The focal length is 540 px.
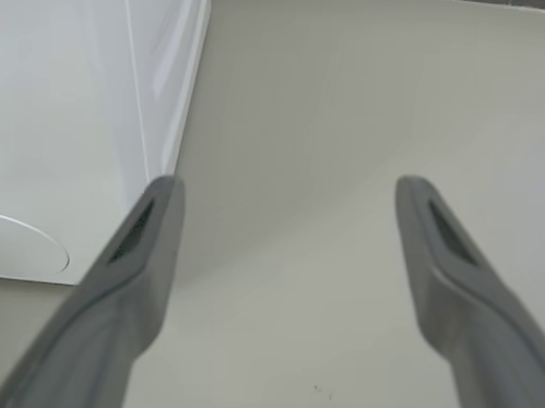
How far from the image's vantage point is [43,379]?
0.237ft

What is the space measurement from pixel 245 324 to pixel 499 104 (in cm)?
47.3

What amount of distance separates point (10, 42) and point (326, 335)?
36.9 cm

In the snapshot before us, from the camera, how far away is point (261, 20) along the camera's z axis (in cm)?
81.0

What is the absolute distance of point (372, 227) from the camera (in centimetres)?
59.5

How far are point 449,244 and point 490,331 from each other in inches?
0.77

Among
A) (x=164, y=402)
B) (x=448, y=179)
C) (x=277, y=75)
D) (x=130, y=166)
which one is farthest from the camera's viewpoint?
(x=277, y=75)

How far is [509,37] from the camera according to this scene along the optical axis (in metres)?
0.83

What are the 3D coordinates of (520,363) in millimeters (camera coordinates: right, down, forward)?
(33, 21, 73)

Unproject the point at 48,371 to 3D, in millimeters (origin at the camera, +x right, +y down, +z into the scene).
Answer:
(-29, 22, 73)

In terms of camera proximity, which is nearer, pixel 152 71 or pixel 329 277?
pixel 152 71

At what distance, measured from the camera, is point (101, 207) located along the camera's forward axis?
0.39 meters

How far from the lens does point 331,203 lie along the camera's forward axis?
0.61m

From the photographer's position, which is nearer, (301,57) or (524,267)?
(524,267)

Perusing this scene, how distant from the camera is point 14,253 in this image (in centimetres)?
44.9

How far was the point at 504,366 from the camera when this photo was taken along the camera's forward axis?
0.07 m

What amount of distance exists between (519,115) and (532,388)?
0.73 meters

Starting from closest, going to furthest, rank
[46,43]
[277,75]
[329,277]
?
1. [46,43]
2. [329,277]
3. [277,75]

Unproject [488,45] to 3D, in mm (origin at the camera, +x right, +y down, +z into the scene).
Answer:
(335, -247, 813)

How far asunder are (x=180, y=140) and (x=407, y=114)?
29.9cm

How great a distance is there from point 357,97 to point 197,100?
0.702 feet

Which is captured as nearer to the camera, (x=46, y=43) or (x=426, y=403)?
(x=46, y=43)

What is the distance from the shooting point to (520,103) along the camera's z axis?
738 millimetres
